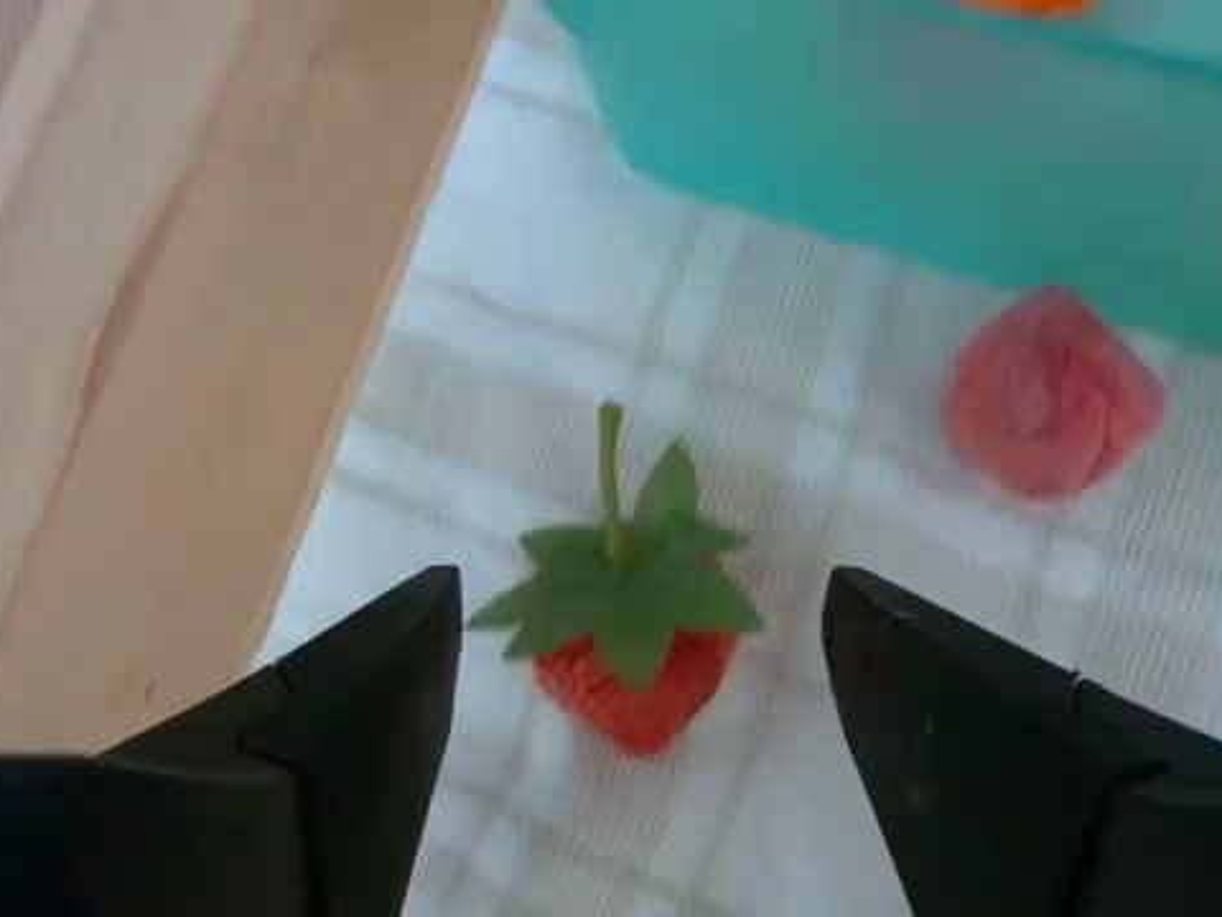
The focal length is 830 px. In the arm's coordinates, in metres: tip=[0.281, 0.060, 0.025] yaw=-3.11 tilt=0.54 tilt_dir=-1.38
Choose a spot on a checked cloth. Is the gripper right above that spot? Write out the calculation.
Checked cloth: at (500, 332)
Going straight down, the gripper lands at: (637, 612)
Gap right in the image ≈ -0.024 m
Gap up in the image ≈ 0.050 m
Image right, in the arm's axes = (cos(yaw), sin(yaw)) = (cos(-3.11), sin(-3.11)) = (-1.000, -0.032)
Image up, in the arm's axes = (-sin(yaw), cos(yaw)) = (0.032, -1.000)
Move = gap right × image right + gap up × image up = -0.024 × (-1.000, -0.032) + 0.050 × (0.032, -1.000) = (0.026, -0.049) m
Goal = tip + move = (0.281, 0.060) + (0.026, -0.049) = (0.307, 0.011) m
Length of the move = √(0.026² + (-0.049)²) = 0.055 m
Lined up (within 0.02 m)? 0.055 ≥ 0.02, so no
